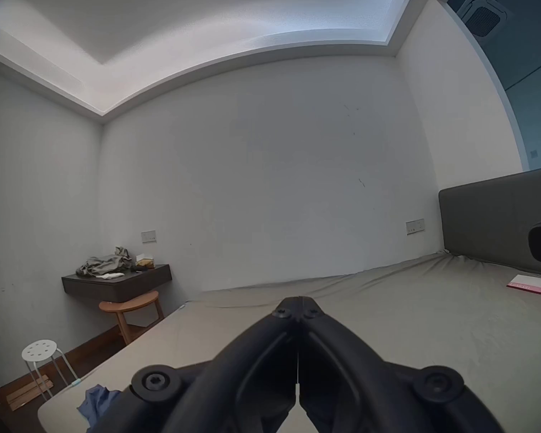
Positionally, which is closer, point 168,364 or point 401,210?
point 168,364

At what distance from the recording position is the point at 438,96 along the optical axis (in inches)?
37.92

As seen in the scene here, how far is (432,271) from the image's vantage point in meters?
0.961

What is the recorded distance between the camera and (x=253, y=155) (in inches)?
58.12

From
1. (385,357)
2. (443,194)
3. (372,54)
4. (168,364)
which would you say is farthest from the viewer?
(372,54)

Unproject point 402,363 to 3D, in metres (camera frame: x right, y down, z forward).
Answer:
(0.369, 0.443, 0.409)

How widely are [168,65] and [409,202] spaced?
2546 millimetres

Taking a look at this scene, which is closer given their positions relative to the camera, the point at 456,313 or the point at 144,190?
the point at 456,313

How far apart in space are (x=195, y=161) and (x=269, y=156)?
23.94 inches

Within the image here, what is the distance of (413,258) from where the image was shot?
1274mm

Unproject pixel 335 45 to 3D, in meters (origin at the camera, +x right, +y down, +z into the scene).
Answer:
(0.499, -1.463, 1.264)

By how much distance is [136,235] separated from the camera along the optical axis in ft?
5.345

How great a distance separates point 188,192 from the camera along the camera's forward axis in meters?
1.552

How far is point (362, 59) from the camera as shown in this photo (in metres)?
1.351

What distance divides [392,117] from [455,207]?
880mm

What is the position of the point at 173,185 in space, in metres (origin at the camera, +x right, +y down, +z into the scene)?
(-0.808, -0.248, 1.573)

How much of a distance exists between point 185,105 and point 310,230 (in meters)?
1.541

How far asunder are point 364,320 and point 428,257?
0.921m

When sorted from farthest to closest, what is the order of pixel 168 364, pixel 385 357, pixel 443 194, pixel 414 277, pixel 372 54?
pixel 372 54 > pixel 443 194 > pixel 414 277 > pixel 168 364 > pixel 385 357

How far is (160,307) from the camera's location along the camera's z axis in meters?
1.257

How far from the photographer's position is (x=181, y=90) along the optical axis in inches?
62.53

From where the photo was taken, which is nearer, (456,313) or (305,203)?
(456,313)

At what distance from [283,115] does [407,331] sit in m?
1.558
